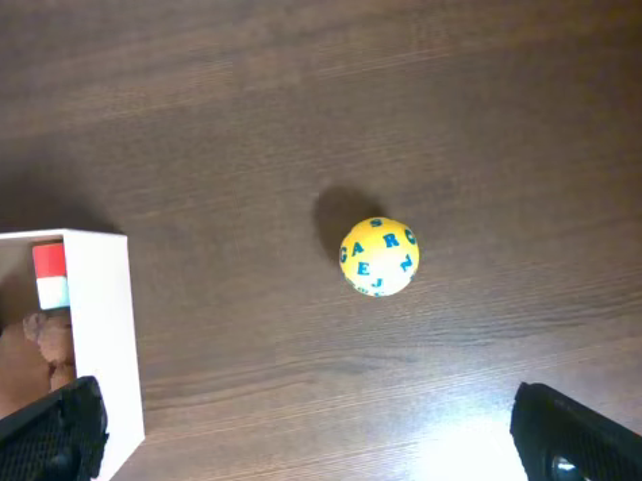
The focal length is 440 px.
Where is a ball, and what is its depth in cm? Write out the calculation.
Position in the image: (380, 256)
Edge pixels: (339, 257), (418, 257)
Size in the image = 418 − 339 = 79 px
Real size ≈ 6.3 cm
Depth = focal length × real size ÷ size in the image = 440 × 6.3 ÷ 79 = 35.1 cm
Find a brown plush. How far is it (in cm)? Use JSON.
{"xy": [29, 369], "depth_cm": 32.1}
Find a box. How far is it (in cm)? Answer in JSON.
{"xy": [97, 258], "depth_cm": 33.8}
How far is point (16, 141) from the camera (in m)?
0.40
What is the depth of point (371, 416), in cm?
40.1
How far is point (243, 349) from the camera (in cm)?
39.9
